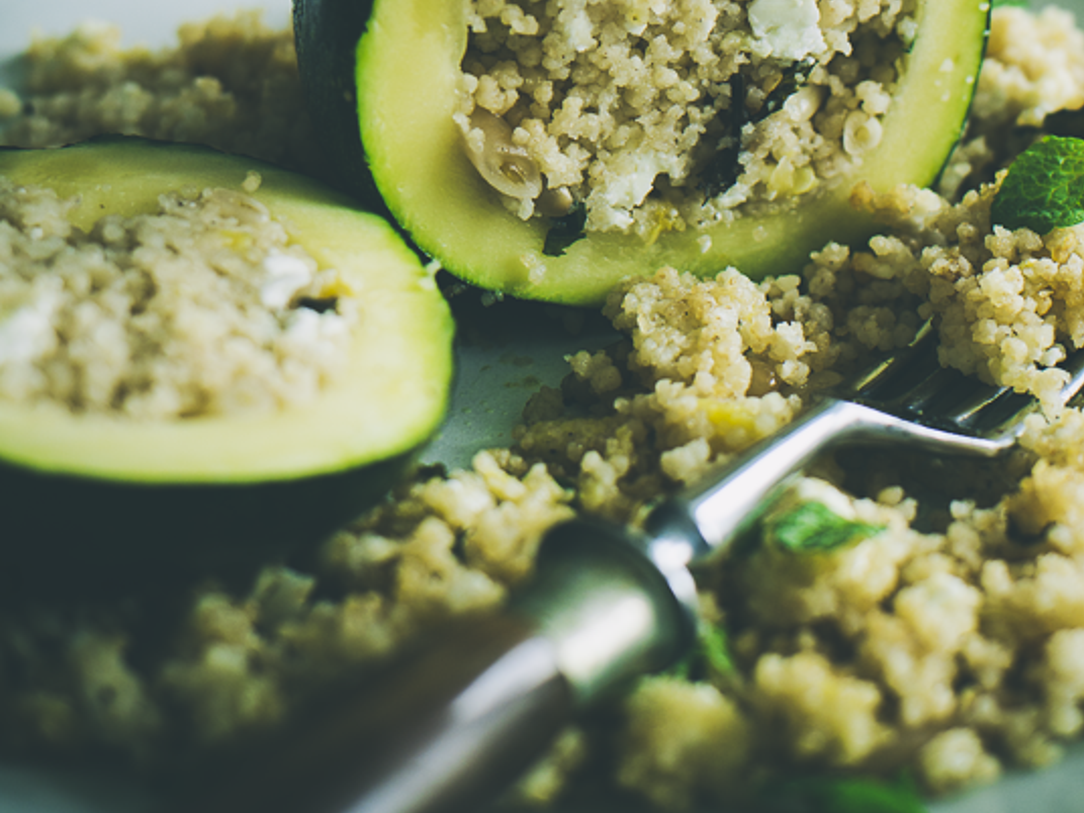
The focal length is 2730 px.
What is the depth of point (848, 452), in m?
0.305
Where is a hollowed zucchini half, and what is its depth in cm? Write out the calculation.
Position in the image: (421, 47)
Edges: (312, 102), (985, 17)
Size in the image = sqrt((985 - 312)^2 + (102 - 17)^2) = 678 px
Actual size ≈ 8.0 cm
Depth = focal length * actual size / size in the image = 2730 * 8.0 / 678 = 32.2 cm
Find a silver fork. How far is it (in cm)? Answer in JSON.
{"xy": [850, 417], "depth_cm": 29.7}
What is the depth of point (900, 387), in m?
0.309
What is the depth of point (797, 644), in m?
0.278
